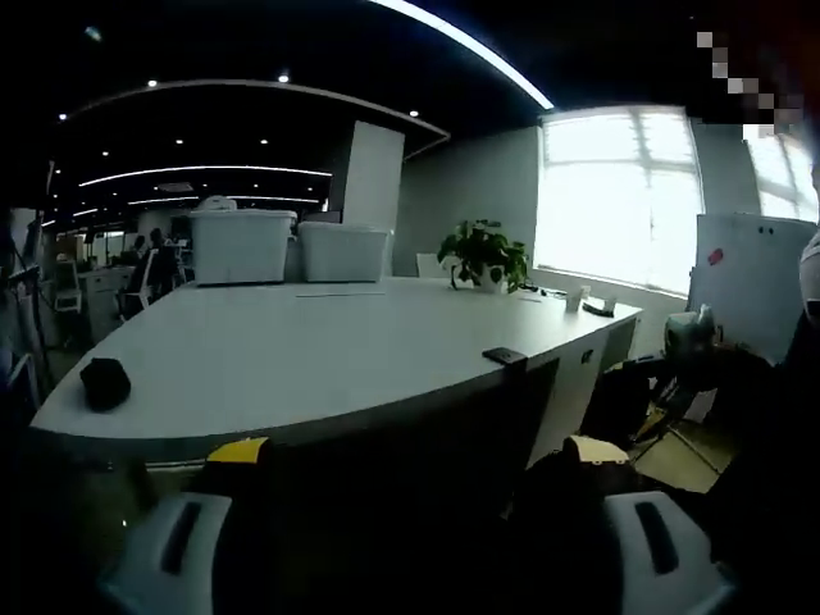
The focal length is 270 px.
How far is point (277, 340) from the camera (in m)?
0.36
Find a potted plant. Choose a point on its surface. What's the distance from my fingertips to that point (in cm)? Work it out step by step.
Where the fingertips would meet: at (413, 416), depth: about 12.4 cm
Potted plant: at (491, 262), depth: about 112.1 cm
Ahead = object depth - fingertip depth = 112.1 - 12.4 = 99.7 cm
Right of the fingertips: about 31.5 cm
Down from the fingertips: about -26.5 cm
Total distance = sqrt(ahead^2 + right^2 + down^2) = sqrt(99.7^2 + 31.5^2 + (-26.5)^2) = 107.9 cm
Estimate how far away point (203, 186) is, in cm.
389.9
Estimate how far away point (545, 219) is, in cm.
244.2
